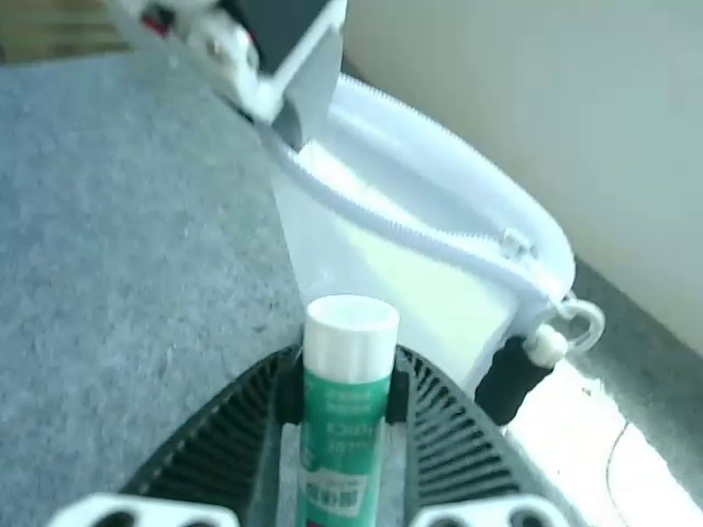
Measured in 3D, the distance from the point at x=20, y=304 to the point at x=269, y=486 is 32.8 cm.
Comparing the point at x=343, y=472 with the point at x=269, y=486, the object at greater depth is the point at x=343, y=472.
Checking the point at x=20, y=304 against the point at x=622, y=257, the farther from the camera turns out to be the point at x=622, y=257.
Out of the point at x=594, y=103 and the point at x=561, y=432, closest to the camera is the point at x=561, y=432.
The distance from the point at x=147, y=236 to the point at x=343, y=472 is 34.0 cm.
The segment joining the point at x=594, y=103 and the point at x=561, y=432 has a length of 27.6 cm.
The distance from the camera to the point at x=147, y=236 is 40.1 cm.
